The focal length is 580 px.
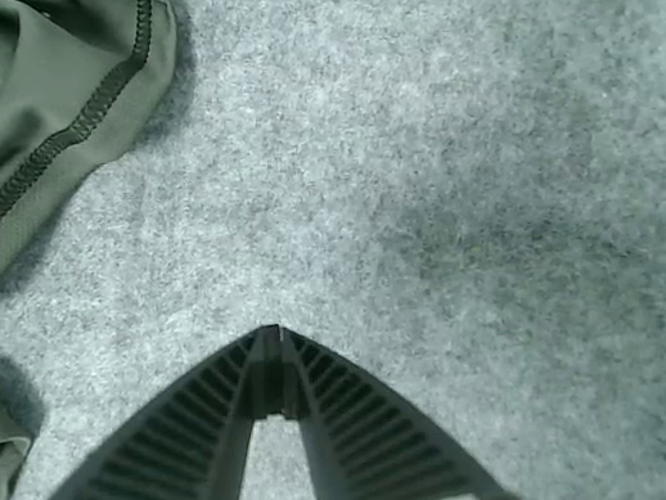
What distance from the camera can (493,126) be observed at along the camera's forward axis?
18.9 centimetres

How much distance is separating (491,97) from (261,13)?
8.1 centimetres

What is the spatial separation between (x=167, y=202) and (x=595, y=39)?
149 millimetres

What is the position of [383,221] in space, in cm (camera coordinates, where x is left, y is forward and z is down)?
(-1.7, 19.2, -0.9)

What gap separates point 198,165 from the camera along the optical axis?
19.7 centimetres

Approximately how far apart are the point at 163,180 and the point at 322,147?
0.056 meters

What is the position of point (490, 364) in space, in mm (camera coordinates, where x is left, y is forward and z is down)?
(-51, 190, 37)

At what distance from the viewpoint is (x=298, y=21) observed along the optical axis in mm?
193

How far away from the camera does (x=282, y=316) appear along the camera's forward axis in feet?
0.639

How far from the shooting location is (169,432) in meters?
0.096

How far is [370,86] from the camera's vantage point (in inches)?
7.55

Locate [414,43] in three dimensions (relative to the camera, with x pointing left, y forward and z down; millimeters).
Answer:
(-27, 191, -68)

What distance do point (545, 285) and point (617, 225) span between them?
0.096 ft

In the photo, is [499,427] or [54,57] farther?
[499,427]

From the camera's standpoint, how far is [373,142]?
0.192 metres

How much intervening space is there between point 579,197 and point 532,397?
0.066 meters

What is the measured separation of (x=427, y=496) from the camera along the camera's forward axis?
8.3cm

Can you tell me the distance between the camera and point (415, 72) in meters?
0.191

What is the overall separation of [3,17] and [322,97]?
10.4cm

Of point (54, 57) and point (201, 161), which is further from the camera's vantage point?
point (201, 161)
